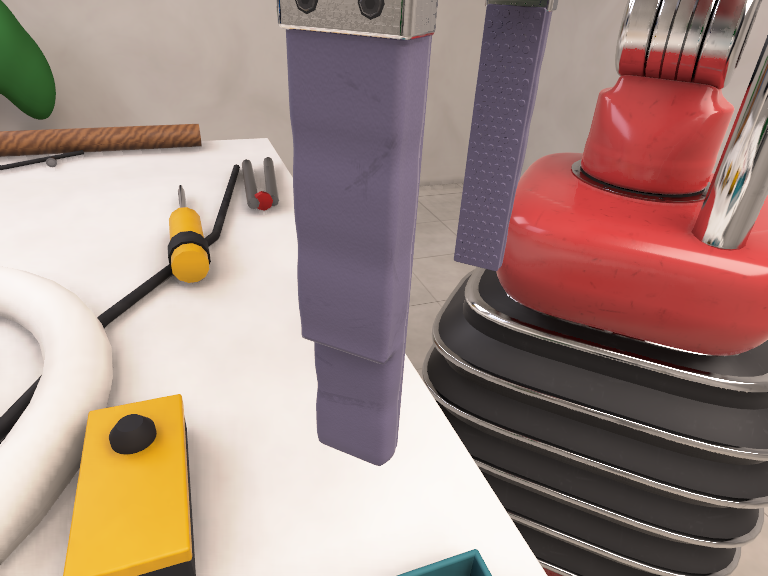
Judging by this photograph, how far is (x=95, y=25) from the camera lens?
2.166 metres

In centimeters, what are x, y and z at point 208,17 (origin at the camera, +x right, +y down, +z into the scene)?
(-77.5, -119.5, 229.2)

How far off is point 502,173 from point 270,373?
300 mm

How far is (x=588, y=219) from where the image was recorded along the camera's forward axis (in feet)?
1.846

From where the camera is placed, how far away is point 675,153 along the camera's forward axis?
0.593 metres

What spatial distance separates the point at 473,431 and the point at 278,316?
40.8 cm

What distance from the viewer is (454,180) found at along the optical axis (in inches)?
124.03

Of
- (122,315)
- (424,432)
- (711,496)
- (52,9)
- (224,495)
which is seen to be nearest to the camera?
(224,495)

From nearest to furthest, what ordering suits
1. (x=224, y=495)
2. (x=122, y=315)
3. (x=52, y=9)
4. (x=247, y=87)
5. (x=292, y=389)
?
(x=224, y=495) < (x=292, y=389) < (x=122, y=315) < (x=52, y=9) < (x=247, y=87)

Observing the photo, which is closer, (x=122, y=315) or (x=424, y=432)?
(x=424, y=432)

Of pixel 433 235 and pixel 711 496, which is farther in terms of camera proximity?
pixel 433 235

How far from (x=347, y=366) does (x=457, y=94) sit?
2980mm

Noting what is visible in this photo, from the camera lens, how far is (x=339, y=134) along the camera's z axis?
0.344ft

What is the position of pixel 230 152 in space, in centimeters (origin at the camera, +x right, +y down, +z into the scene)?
(-30.2, -26.7, 102.2)

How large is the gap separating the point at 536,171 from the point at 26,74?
1987mm

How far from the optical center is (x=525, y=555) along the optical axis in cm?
32.6

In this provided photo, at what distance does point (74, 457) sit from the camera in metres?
0.355

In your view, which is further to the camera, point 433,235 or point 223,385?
point 433,235

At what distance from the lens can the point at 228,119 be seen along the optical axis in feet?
8.300

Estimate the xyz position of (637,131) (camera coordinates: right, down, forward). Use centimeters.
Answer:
(29.6, -18.2, 60.5)

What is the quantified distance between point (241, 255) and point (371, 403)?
54.3 centimetres

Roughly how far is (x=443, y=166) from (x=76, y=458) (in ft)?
9.517

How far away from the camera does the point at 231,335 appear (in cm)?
50.8
